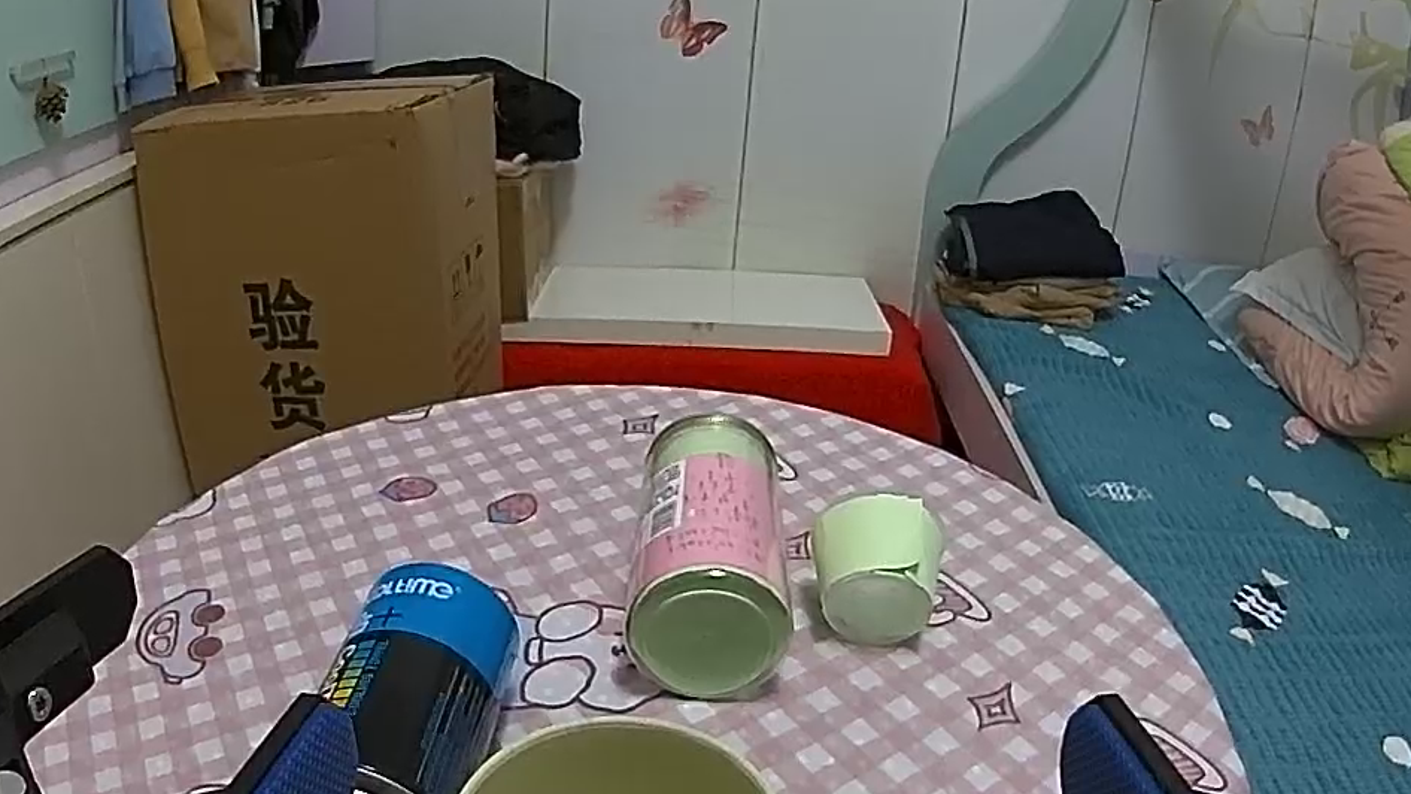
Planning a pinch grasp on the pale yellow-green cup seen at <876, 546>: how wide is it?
5.3 cm

